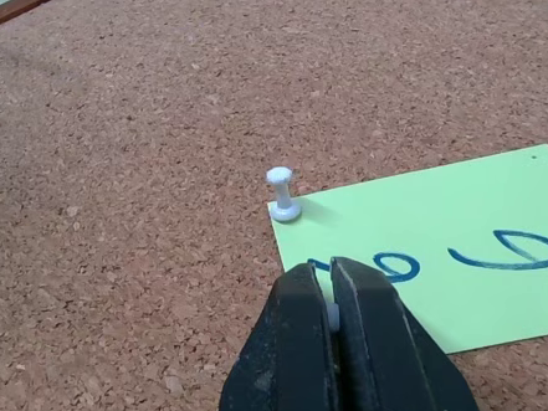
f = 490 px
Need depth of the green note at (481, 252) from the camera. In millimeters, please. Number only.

111

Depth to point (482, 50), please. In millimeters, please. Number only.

166

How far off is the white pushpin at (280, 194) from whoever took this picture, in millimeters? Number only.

121

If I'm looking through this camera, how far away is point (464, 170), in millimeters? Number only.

129

